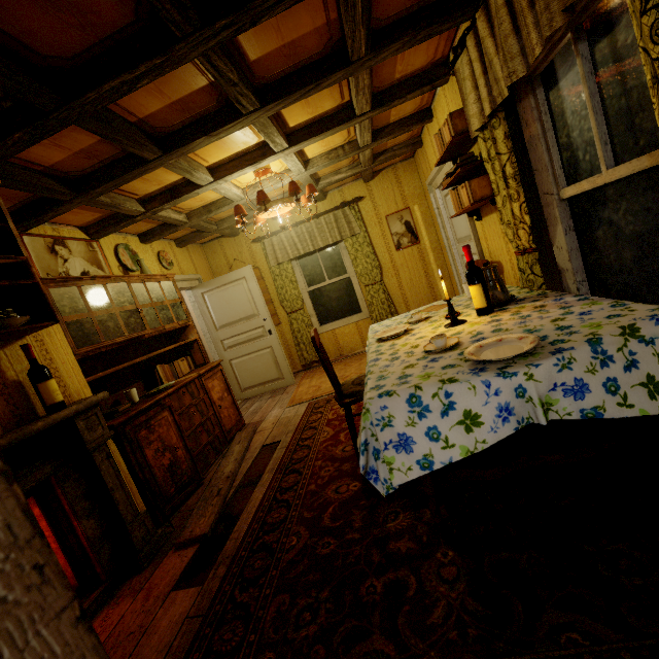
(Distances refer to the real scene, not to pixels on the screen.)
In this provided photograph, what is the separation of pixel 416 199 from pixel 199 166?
12.1 feet

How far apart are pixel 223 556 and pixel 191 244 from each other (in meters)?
5.08

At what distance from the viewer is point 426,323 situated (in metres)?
2.51

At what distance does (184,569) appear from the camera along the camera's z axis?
7.00ft

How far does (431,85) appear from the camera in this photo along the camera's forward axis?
305cm

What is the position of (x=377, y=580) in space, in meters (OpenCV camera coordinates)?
(0.23, 1.20, 1.58)

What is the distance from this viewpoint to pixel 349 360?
5.83 metres

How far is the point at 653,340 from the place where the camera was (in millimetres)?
1227

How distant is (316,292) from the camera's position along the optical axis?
6195 mm

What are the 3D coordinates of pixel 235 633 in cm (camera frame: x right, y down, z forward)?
(-45, 144, 156)

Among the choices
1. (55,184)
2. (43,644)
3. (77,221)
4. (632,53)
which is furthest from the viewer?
(77,221)

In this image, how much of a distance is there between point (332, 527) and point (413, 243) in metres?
4.80

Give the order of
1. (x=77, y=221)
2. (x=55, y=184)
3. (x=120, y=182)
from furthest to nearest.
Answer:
(x=77, y=221) > (x=120, y=182) > (x=55, y=184)

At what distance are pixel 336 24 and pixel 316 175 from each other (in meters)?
2.69

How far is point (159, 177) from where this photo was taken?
3.20m

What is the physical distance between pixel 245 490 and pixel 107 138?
2857 mm

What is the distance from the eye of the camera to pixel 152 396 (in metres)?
3.22

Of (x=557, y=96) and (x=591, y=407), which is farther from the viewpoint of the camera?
(x=557, y=96)

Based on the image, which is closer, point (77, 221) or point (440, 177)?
point (77, 221)

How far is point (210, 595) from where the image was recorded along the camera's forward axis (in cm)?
185

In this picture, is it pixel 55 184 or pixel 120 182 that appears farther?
pixel 120 182

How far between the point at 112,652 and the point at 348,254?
5.33 metres

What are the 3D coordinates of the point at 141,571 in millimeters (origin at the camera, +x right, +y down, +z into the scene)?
(-1288, 1662, 2258)
